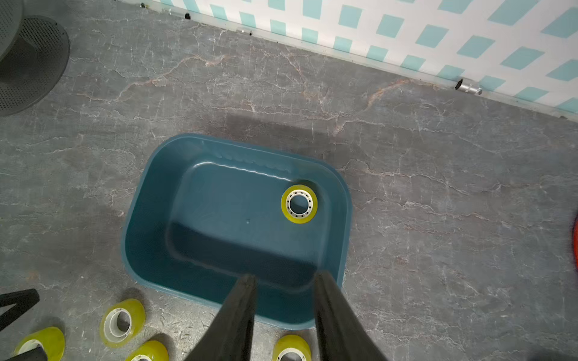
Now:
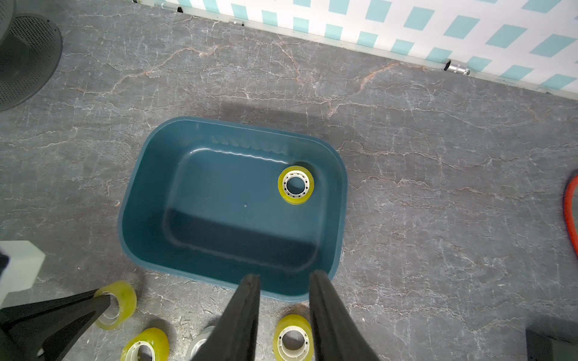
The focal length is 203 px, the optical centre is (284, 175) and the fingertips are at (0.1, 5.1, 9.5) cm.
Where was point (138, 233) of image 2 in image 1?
[140, 246]
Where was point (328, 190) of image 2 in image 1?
[331, 211]
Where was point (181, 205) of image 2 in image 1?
[184, 219]
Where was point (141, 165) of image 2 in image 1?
[146, 180]
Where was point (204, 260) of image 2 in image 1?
[206, 277]
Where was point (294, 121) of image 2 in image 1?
[299, 137]
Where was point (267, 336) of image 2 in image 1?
[265, 355]
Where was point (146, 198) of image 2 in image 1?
[150, 211]
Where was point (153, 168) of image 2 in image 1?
[157, 182]
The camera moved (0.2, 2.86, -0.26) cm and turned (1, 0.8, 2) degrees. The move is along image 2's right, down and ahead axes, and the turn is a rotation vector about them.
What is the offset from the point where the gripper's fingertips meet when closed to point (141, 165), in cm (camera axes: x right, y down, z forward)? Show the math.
In image 1: (146, 180)
Lens distortion: small
Without the rotation = (146, 180) rotated by (-1, -0.8, -2) degrees = (142, 189)
Parallax in y = 189 - 165 = 24 px
Pixels from centre = 189 - 175 = 14 px
Depth = (focal length × move down - pixels from centre × move ahead) / parallax = (203 × 2.86 - 14 × (-0.26)) / 24 = (580.58 - (-3.64)) / 24 = 584.22 / 24 = 24.3 cm
Right of the camera = (x - centre x) × depth / focal length = (141 - 284) × 24.3 / 203 = -17.1 cm
Down from the camera = (y - centre y) × depth / focal length = (165 - 175) × 24.3 / 203 = -1.2 cm
From the fingertips = (right, down, depth) - fingertips = (-17.1, -1.2, 24.3) - (0.1, 5.1, 9.5) = (-17.2, -6.3, 14.8) cm
Between the fingers? no
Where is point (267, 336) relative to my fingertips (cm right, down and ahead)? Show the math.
In image 1: (265, 355)
Lens distortion: small
Without the rotation = (265, 355) rotated by (-1, -0.8, -2) degrees = (268, 362)
Parallax in y = 362 - 336 = 26 px
Pixels from centre = 362 - 175 = 187 px
Depth = (focal length × move down - pixels from centre × move ahead) / parallax = (203 × 2.86 - 187 × (-0.26)) / 26 = (580.58 - (-48.62)) / 26 = 629.2 / 26 = 24.2 cm
Right of the camera ≈ -2.1 cm
Down from the camera ≈ 17.9 cm
From the fingertips = (right, down, depth) - fingertips = (-2.1, 17.9, 24.2) - (0.1, 5.1, 9.5) = (-2.2, 12.8, 14.7) cm
Between the fingers? no
